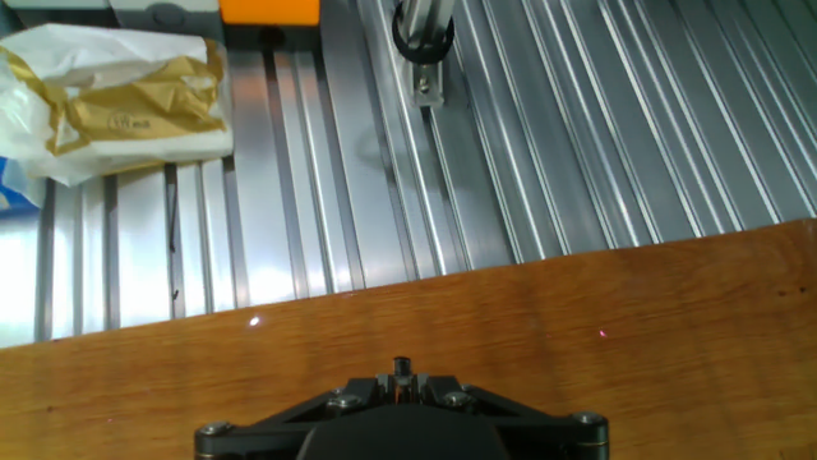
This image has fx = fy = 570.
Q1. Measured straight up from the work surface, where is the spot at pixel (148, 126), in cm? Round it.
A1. 4

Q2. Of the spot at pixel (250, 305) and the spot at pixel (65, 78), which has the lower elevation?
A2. spot at pixel (250, 305)

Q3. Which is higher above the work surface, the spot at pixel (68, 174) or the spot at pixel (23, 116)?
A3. spot at pixel (23, 116)

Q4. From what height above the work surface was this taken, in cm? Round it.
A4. 39

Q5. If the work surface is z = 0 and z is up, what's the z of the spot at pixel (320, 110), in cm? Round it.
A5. 0

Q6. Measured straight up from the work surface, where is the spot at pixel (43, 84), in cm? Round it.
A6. 7

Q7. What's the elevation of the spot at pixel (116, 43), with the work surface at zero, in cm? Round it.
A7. 7

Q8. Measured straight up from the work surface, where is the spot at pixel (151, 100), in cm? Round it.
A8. 5

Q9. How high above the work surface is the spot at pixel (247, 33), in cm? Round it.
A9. 2

